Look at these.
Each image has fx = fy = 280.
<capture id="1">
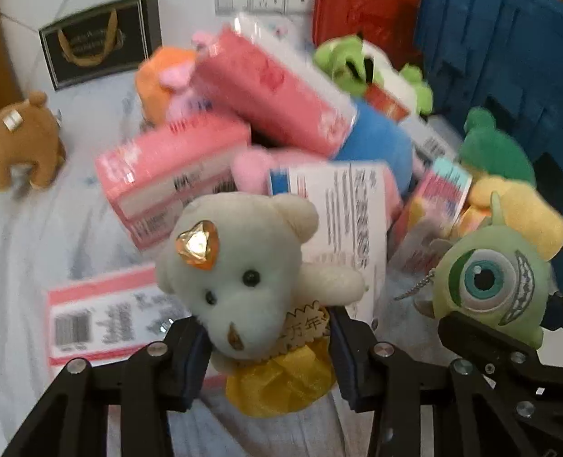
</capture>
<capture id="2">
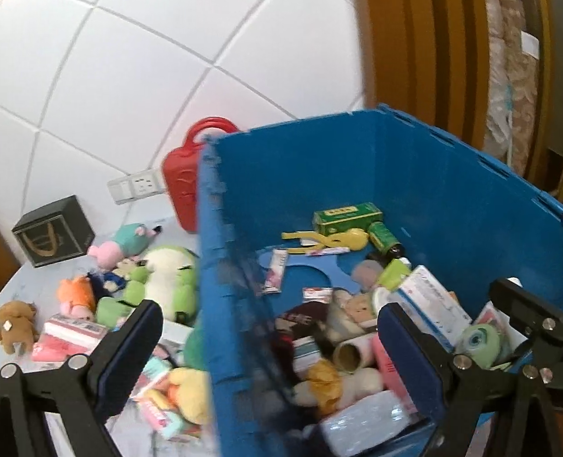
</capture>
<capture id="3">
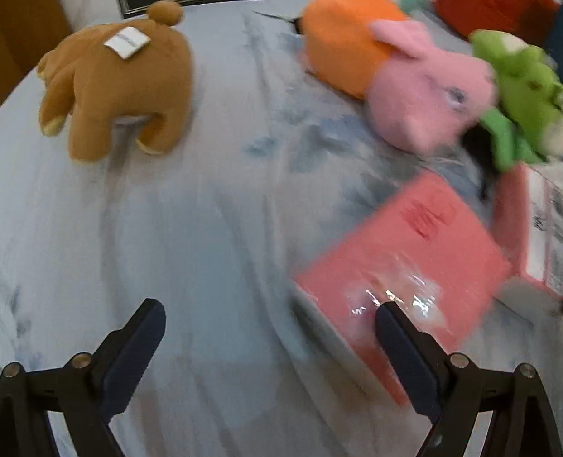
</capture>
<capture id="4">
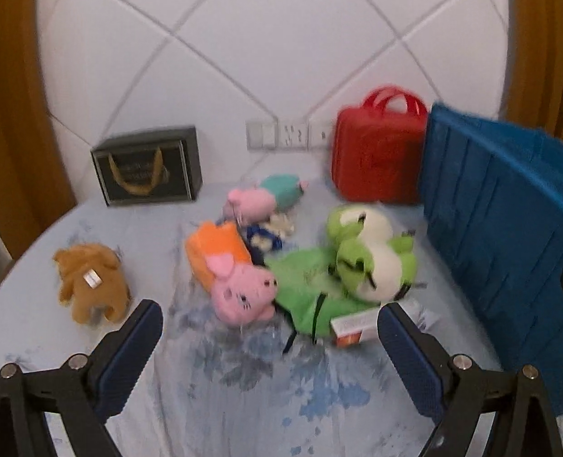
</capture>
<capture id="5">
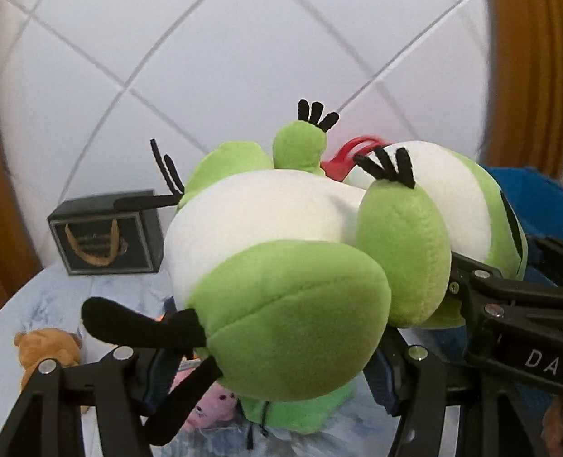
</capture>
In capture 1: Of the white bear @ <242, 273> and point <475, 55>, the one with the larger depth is point <475, 55>.
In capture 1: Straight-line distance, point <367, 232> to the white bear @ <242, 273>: 10.6 centimeters.
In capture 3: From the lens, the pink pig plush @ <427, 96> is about 16.7 centimeters away.
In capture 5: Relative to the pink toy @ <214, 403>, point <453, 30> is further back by 24.1 centimeters.
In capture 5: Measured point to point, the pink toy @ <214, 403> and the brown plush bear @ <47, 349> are 27.6 centimeters apart.
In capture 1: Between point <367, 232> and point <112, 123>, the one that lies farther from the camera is point <112, 123>.
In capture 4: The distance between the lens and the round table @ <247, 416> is 29.1 centimeters.
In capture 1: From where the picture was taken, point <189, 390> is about 6.8 centimeters away.
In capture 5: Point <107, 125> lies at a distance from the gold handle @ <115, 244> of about 28.3 centimeters.
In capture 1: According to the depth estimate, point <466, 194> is 19.6 centimeters from the camera.
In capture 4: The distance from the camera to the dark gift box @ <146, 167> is 61.9 centimeters.
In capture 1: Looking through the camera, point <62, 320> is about 12.2 centimeters away.
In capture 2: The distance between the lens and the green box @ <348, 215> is 63.9 centimeters.
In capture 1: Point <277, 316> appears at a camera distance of 8.4 centimeters.
